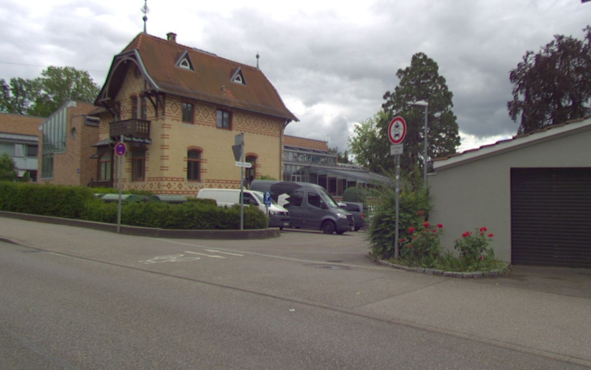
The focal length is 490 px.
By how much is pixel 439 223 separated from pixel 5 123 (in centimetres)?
6449

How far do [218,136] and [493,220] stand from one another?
24935 mm

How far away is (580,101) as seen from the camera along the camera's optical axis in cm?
4940

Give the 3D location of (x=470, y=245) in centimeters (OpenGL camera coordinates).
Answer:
(333, -113, -909)

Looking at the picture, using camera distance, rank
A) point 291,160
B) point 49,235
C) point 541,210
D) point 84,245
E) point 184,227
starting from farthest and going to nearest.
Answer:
point 291,160
point 184,227
point 49,235
point 84,245
point 541,210

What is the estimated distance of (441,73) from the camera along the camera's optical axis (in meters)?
65.8

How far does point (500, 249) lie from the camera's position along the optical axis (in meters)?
10.1

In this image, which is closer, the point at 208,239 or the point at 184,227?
the point at 208,239

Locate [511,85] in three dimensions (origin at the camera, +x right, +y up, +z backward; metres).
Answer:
(23.76, 10.64, -52.06)

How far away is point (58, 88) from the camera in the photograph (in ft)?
260

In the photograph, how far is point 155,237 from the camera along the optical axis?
13.0m

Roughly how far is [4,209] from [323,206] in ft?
45.4

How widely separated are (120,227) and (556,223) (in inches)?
460

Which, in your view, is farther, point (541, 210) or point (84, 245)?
point (84, 245)

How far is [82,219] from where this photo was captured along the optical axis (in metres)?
16.9

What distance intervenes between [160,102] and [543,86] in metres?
39.0

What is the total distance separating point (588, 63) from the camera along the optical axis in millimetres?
48095

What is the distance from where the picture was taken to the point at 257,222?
16276mm

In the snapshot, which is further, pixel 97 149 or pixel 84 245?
pixel 97 149

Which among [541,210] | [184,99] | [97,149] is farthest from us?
[97,149]

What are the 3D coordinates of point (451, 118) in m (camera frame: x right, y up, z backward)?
(20.78, 8.66, -63.67)

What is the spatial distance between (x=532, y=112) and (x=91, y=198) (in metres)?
46.9

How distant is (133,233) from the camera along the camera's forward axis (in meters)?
13.6
